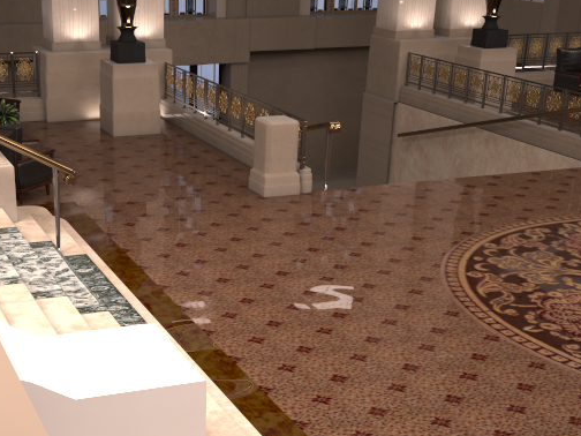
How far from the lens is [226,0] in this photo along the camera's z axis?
23646 mm

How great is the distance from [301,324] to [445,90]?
11.0 metres

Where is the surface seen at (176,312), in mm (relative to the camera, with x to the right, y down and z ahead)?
(-900, 737, 8073)

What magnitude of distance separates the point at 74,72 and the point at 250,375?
9.50 m

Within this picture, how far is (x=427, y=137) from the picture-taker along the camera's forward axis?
17.1 metres

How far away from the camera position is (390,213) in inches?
438

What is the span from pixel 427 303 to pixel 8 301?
3558mm

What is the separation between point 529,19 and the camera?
74.4 feet

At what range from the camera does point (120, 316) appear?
296 inches

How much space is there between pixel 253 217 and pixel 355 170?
15697mm

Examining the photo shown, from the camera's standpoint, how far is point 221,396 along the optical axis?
6.61 metres

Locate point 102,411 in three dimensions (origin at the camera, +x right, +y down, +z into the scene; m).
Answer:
(-0.90, 0.91, 4.73)

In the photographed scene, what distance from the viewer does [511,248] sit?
398 inches

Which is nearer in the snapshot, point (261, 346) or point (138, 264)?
point (261, 346)

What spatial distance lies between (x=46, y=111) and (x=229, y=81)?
8.87m

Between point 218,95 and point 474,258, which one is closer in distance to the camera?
point 474,258

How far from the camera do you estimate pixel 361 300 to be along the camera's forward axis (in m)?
8.51

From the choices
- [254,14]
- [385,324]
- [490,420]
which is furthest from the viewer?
[254,14]

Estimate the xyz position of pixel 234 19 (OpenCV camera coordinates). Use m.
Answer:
(-1.27, -4.29, 23.47)

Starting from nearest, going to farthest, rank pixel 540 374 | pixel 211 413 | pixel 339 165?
1. pixel 211 413
2. pixel 540 374
3. pixel 339 165

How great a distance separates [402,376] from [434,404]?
1.47 feet

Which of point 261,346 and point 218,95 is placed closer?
point 261,346

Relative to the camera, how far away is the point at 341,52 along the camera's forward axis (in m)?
25.5
